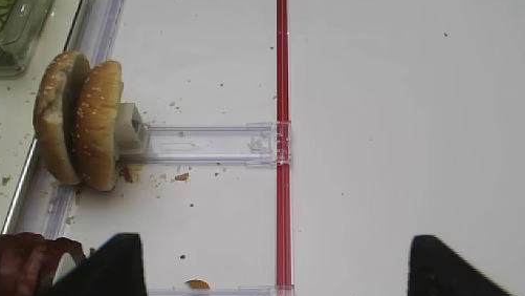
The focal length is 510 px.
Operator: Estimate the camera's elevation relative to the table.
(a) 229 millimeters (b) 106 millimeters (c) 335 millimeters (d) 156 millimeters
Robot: c
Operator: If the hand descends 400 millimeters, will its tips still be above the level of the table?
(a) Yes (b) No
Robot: b
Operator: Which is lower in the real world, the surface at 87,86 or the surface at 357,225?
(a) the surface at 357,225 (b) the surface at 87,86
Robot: a
